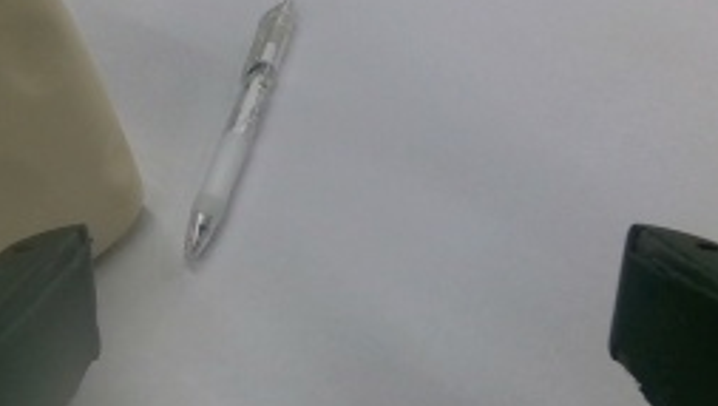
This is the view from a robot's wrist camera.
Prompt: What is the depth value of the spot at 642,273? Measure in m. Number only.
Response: 0.093

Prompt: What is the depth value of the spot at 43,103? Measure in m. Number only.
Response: 0.154

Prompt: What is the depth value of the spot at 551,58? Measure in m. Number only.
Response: 0.259

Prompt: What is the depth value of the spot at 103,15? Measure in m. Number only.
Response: 0.307

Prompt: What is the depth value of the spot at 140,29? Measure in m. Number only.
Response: 0.297

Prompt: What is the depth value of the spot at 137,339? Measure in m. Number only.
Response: 0.185

